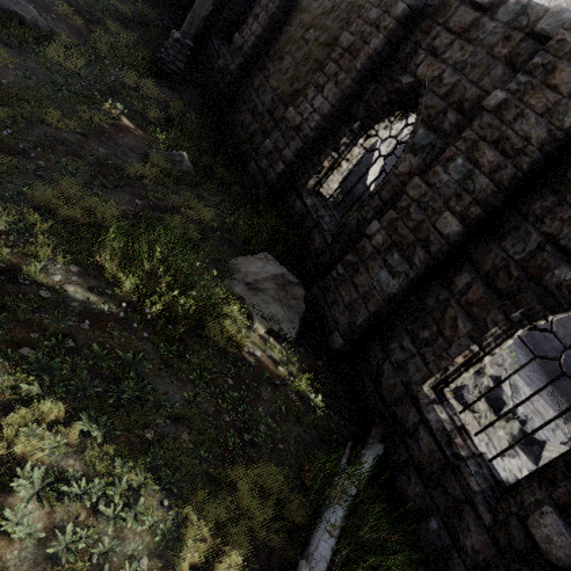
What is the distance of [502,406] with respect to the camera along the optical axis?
991cm

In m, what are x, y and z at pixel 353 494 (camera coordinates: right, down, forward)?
(0.85, 2.57, 5.29)

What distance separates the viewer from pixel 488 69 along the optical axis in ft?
22.4

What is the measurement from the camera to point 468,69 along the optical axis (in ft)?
23.5

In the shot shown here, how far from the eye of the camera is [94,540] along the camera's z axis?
3.49m

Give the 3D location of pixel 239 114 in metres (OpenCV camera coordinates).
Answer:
(-1.35, -5.13, 13.16)

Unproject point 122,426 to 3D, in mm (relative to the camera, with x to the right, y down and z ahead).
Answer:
(-1538, 1348, 4244)

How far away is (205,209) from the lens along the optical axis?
8.30 m

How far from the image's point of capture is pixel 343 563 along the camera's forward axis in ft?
14.9

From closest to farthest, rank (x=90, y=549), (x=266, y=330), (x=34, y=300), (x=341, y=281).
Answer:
1. (x=90, y=549)
2. (x=34, y=300)
3. (x=266, y=330)
4. (x=341, y=281)

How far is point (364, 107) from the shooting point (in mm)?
8921

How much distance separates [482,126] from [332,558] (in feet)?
19.9

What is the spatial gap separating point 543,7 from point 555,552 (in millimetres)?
7444

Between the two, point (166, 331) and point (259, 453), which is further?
point (166, 331)

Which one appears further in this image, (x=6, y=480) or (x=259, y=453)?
(x=259, y=453)

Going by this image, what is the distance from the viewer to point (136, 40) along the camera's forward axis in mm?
14373

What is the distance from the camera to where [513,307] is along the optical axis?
5.63 metres

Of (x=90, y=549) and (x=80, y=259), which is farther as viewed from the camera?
(x=80, y=259)

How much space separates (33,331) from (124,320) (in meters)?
1.01

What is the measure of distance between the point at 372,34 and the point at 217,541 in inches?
364

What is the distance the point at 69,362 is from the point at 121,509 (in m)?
1.49

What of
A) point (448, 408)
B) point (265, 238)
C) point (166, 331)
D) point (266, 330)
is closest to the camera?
point (166, 331)

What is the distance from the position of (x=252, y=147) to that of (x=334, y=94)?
11.1ft
